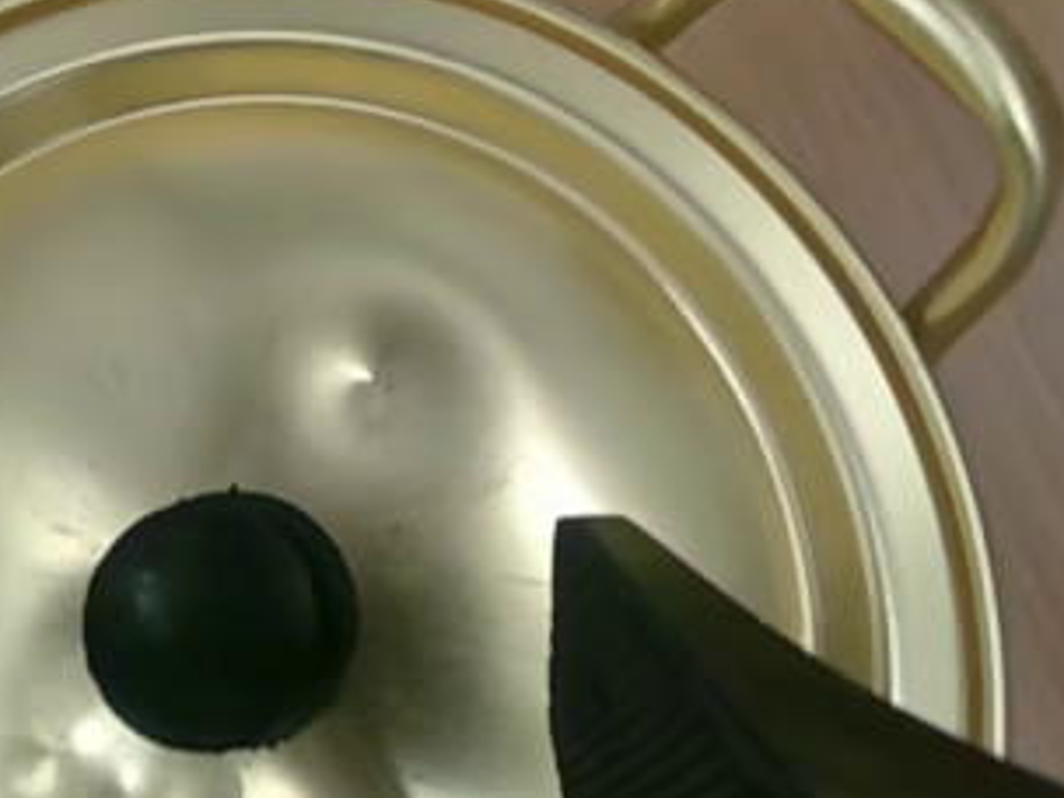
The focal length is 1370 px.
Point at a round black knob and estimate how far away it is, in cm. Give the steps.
Position in the image: (222, 617)
Edge pixels: (220, 491), (220, 754)
Apparent size = 754 − 491 = 263 px
True size ≈ 2.6 cm
Distance from the camera = focal length × true size / apparent size = 1370 × 2.6 / 263 = 13.5 cm
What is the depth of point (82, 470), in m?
0.164
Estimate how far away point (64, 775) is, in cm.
15.2
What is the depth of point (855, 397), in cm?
15.8
